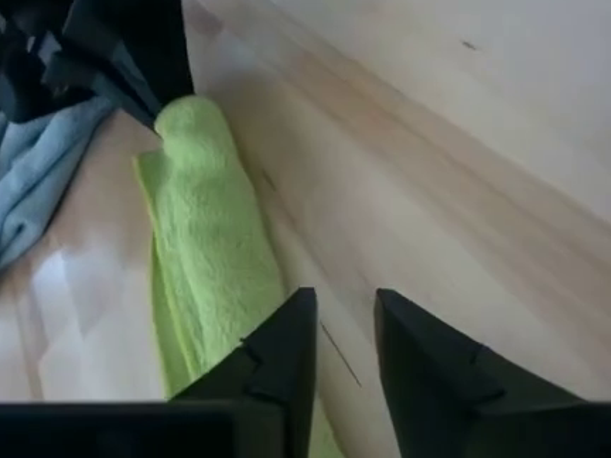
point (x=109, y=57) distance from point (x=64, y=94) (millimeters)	75
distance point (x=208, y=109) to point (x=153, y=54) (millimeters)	37
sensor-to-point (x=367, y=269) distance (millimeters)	167
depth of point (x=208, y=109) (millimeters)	212
